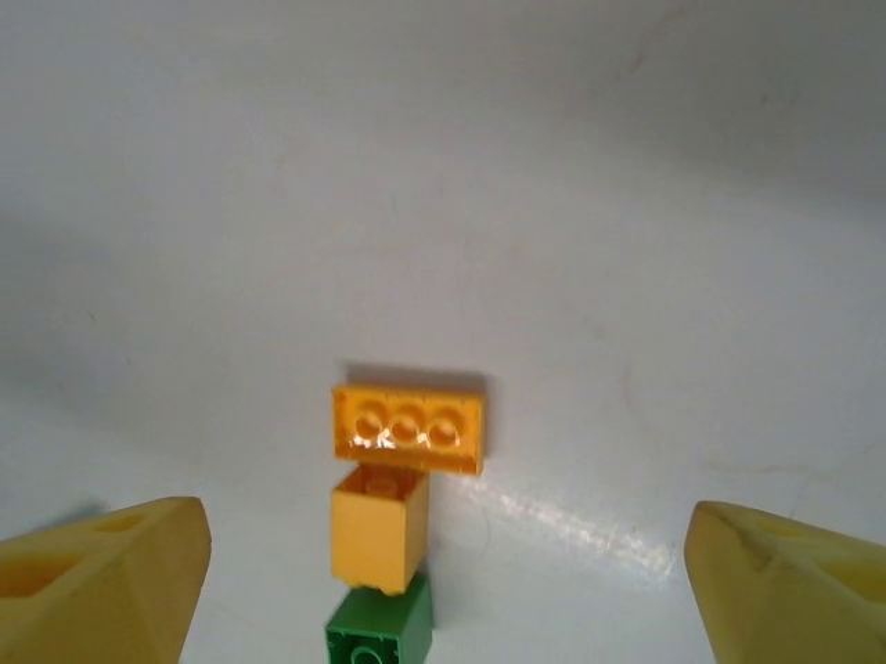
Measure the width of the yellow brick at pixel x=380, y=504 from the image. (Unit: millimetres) 41 millimetres
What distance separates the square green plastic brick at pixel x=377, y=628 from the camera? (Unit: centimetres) 20.6 centimetres
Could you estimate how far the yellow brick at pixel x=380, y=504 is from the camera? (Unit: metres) 0.209 metres
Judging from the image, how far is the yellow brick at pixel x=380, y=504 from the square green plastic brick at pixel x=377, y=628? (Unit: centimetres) 4.7 centimetres
